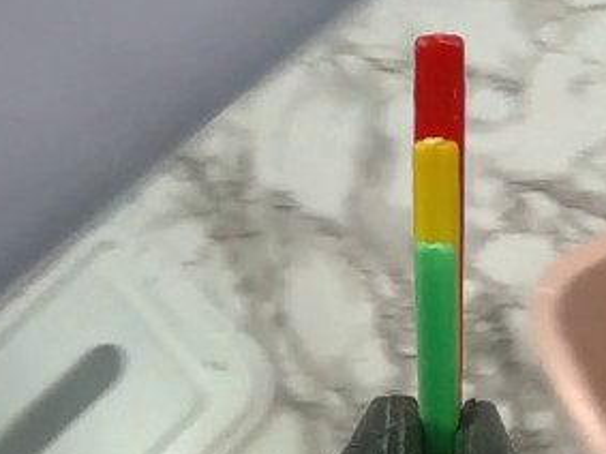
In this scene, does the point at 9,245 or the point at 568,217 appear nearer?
the point at 568,217

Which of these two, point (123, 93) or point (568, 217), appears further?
point (123, 93)

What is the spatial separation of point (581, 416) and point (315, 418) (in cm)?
24.5

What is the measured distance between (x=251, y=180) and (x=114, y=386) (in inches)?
6.53

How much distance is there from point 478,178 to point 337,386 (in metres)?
0.154

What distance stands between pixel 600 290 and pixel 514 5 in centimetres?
34.7

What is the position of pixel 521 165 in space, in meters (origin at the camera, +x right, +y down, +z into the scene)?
(0.134, -0.037, 0.559)

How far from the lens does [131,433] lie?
0.563 metres

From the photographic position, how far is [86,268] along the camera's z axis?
0.663 m

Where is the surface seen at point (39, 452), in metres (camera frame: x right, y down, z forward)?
(-0.155, 0.137, 0.586)

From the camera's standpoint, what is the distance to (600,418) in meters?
0.299

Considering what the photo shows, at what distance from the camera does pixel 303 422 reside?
53.0 centimetres

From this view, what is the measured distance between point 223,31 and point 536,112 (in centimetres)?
26.3

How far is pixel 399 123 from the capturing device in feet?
2.049

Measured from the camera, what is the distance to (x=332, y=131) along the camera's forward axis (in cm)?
64.9

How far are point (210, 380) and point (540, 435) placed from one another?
0.202 metres

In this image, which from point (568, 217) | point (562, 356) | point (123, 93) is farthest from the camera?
point (123, 93)

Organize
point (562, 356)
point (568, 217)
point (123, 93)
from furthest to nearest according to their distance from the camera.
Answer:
point (123, 93) → point (568, 217) → point (562, 356)

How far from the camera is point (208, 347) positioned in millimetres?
575

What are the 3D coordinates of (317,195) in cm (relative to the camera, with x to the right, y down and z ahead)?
(1.2, -2.0, 62.1)

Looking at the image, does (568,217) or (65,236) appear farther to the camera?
(65,236)

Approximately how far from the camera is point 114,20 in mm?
687

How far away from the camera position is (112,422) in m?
0.575
